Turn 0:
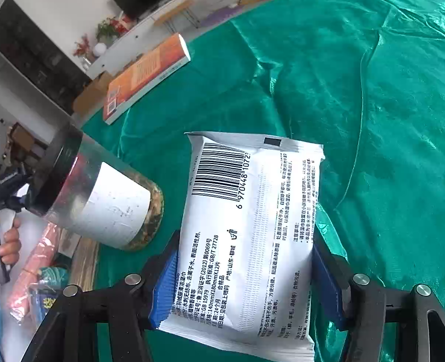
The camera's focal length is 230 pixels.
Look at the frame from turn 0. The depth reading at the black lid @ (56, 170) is 0.134 m.
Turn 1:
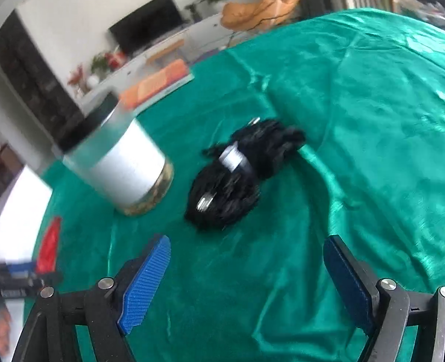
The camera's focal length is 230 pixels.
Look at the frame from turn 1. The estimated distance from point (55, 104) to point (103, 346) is 3.619 m.
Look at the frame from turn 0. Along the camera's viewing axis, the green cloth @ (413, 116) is 0.131 m out.
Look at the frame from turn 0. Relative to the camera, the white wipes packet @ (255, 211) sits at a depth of 0.100 m.
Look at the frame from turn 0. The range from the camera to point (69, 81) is 2.541 m.
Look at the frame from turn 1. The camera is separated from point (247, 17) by 1.454 m.
